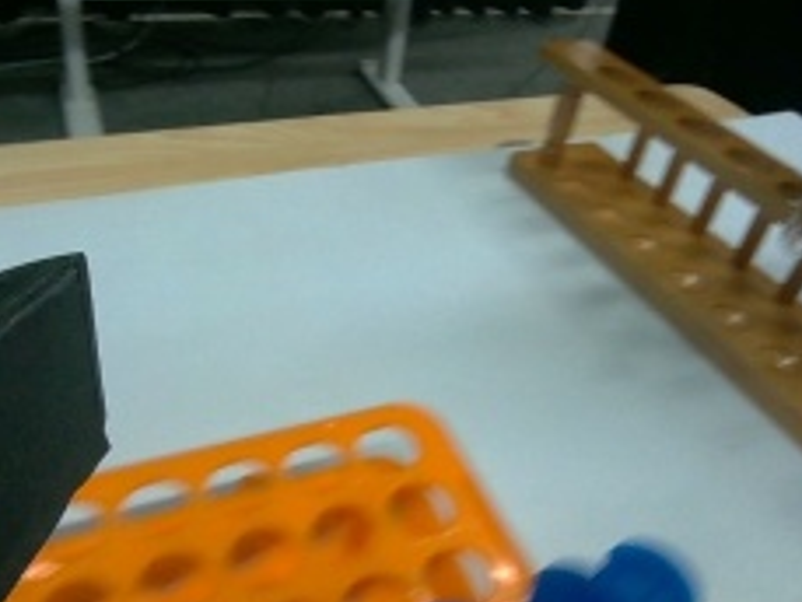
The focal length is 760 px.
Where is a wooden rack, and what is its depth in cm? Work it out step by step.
Position in the image: (779, 344)
Endpoints: (663, 305), (761, 152)
Span in the image = √((761 - 663)² + (305 - 152)²) = 182 px
Real span ≈ 8.5 cm
Distance from the camera = focal length · real span / span in the image = 760 · 8.5 / 182 = 35.5 cm
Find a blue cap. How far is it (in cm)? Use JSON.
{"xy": [642, 586], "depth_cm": 12.7}
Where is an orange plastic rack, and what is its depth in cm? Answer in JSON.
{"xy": [253, 547], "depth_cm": 19.8}
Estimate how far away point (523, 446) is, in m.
0.300
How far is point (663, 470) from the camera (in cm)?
29.9
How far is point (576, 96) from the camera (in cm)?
42.6
